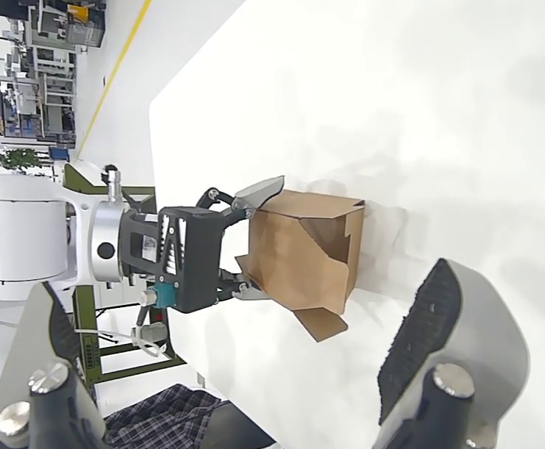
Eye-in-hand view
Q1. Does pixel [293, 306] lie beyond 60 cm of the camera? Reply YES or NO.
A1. NO

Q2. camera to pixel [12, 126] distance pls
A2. 466.8 cm

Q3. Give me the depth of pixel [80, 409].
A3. 6.9 cm

